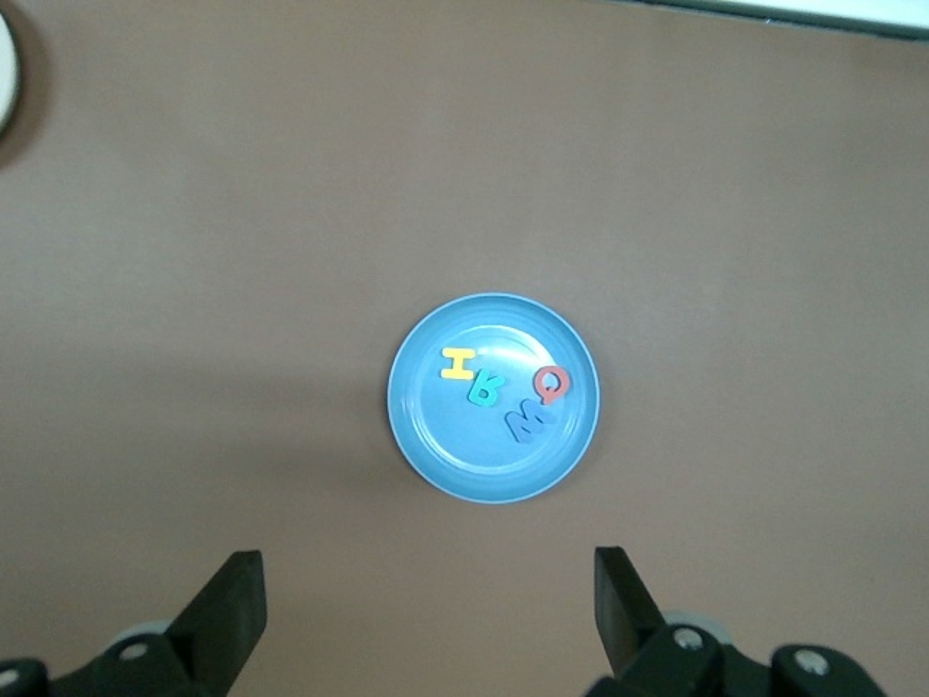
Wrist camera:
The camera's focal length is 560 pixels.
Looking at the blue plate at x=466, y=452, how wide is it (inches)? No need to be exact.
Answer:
I'd put it at 8 in.
